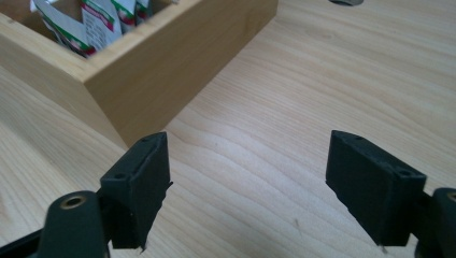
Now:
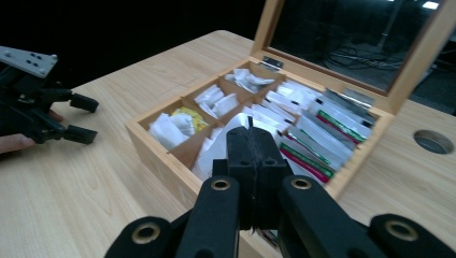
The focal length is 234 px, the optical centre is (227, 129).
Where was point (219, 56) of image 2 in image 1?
out of view
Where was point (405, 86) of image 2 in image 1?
out of view
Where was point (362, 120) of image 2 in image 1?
out of view
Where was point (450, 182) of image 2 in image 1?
[354, 28]
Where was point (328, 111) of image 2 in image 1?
out of view
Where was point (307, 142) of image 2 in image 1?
out of view
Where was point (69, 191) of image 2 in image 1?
out of view
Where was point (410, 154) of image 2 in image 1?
[318, 9]
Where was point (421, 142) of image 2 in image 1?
out of view
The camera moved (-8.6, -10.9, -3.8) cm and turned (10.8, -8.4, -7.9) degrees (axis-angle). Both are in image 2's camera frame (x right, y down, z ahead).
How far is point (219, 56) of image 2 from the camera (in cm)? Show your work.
In image 1: out of view, so can't triangulate
Depth by eye ≈ 54.9 cm
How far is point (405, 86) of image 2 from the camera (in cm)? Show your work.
In image 1: out of view, so can't triangulate
Depth by eye ≈ 26.5 cm
